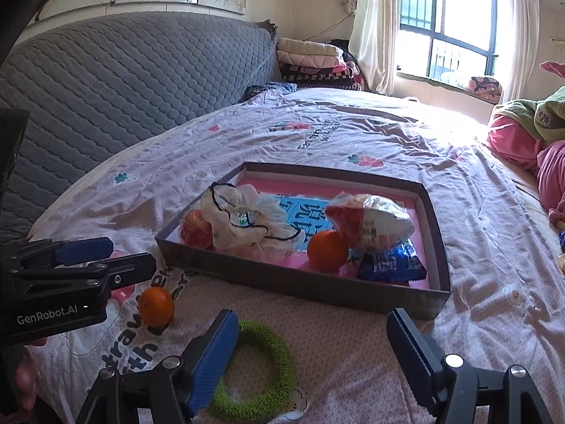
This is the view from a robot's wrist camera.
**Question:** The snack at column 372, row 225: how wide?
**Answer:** Around 5.3 centimetres.

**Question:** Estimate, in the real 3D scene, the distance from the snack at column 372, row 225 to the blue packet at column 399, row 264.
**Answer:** Around 4.9 centimetres.

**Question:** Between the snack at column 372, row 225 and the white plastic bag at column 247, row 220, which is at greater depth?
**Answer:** The white plastic bag.

